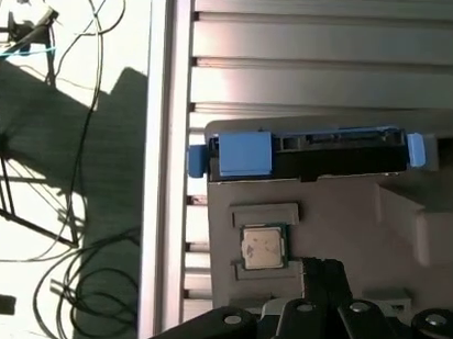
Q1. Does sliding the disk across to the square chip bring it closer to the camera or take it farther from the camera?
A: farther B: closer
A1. A

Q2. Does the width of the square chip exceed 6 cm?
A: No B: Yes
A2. A

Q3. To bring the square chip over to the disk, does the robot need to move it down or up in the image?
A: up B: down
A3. A

